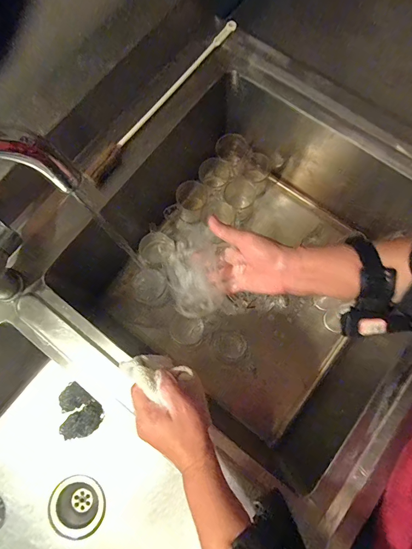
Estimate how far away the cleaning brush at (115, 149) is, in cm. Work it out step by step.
Edge pixels: (230, 20), (91, 180)
True span across the view ≈ 37.1 cm
Span in the image = √((230 − 91)² + (180 − 20)²) = 212 px
Focal length ≈ 330 px
Depth = focal length × true span / span in the image = 330 × 37.1 / 212 = 57.8 cm
